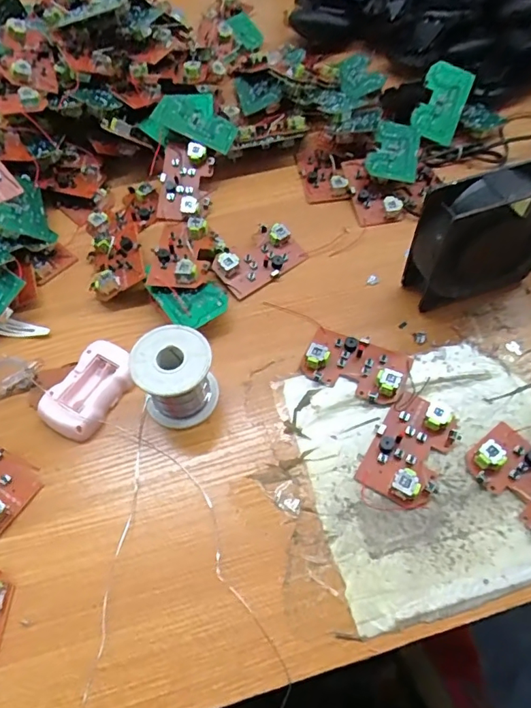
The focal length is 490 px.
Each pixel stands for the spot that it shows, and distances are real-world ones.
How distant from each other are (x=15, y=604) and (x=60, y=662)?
0.05 m

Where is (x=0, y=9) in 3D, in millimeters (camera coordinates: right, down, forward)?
(-332, -431, 619)

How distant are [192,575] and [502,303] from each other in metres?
0.38

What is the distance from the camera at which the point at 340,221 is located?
1.800 ft

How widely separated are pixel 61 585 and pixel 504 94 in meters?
0.76

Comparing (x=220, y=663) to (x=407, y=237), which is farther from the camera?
(x=407, y=237)

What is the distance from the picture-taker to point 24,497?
387 mm

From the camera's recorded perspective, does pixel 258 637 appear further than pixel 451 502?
No

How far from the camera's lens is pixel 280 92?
638mm

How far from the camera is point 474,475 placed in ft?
1.27

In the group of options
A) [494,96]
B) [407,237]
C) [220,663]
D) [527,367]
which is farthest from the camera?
[494,96]

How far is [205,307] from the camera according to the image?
46.0cm

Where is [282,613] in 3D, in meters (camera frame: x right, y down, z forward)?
(0.012, 0.179, 0.343)

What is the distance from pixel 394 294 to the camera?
19.52 inches

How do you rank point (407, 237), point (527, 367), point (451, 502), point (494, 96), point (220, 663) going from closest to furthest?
point (220, 663), point (451, 502), point (527, 367), point (407, 237), point (494, 96)

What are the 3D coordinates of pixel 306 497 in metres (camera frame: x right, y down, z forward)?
(0.031, 0.111, 0.384)

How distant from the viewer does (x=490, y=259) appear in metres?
0.45

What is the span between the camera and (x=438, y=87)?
616 millimetres

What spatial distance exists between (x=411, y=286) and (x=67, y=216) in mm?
388

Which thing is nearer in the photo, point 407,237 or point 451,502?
point 451,502

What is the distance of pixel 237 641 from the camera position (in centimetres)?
33.2

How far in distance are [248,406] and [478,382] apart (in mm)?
202

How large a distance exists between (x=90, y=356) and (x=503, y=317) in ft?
1.27
